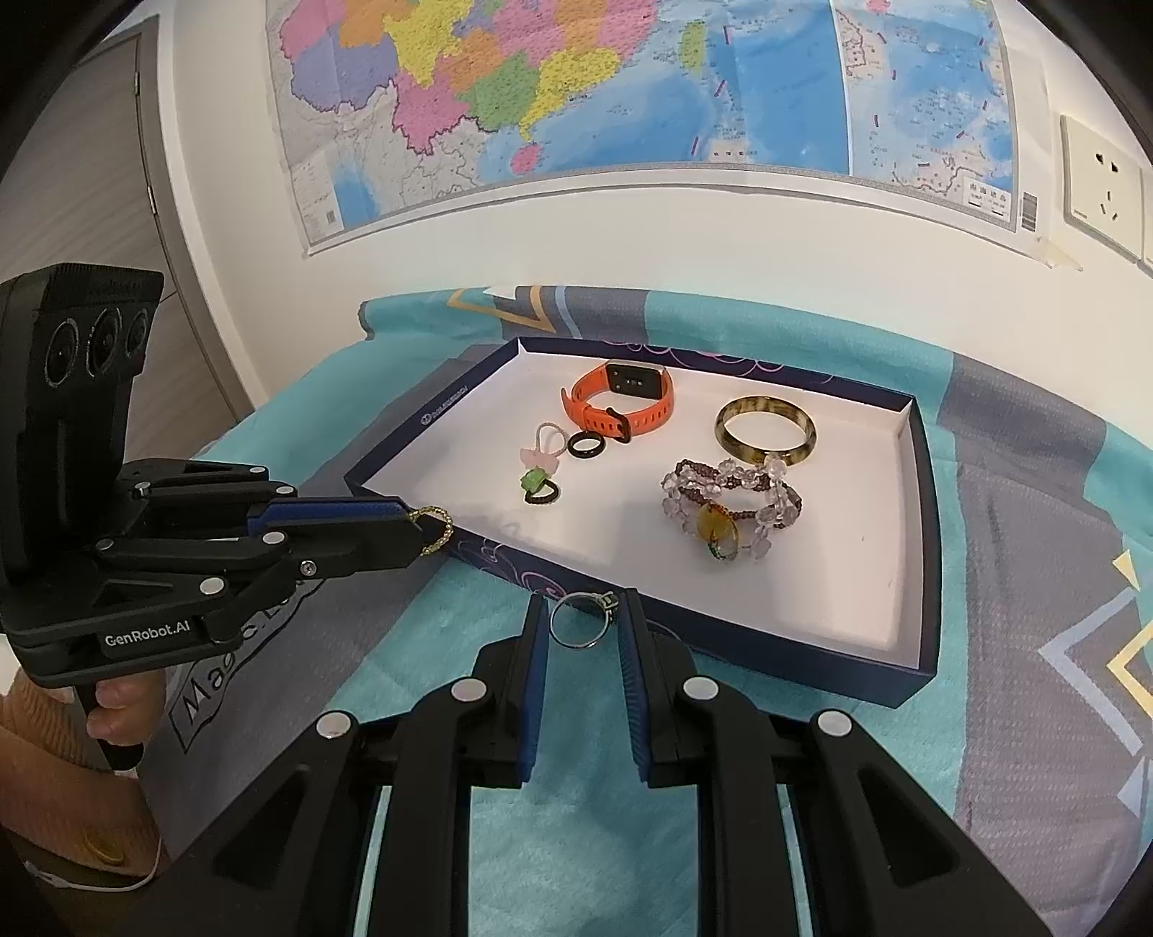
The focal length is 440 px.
the orange watch at <630, 378> width (real): 69 millimetres
viewer distance to the orange watch at <630, 378>: 287 millimetres
